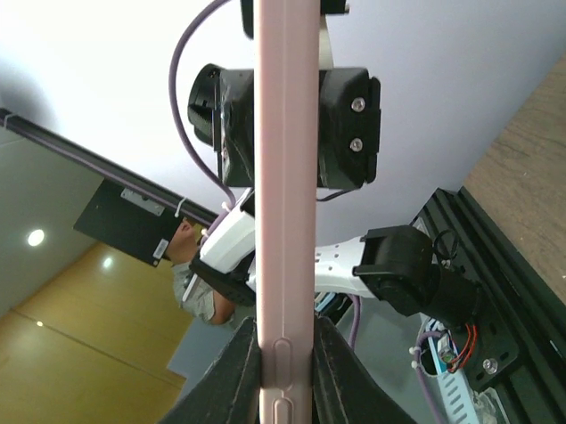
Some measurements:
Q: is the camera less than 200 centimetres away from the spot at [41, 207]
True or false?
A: false
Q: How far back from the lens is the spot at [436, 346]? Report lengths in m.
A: roughly 0.459 metres
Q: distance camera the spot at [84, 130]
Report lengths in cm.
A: roughly 74.1 centimetres
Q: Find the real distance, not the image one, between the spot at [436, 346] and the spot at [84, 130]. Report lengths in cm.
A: roughly 77.7 centimetres
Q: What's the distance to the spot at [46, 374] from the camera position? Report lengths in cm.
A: roughly 284.1 centimetres
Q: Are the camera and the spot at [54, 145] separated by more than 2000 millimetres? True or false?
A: false
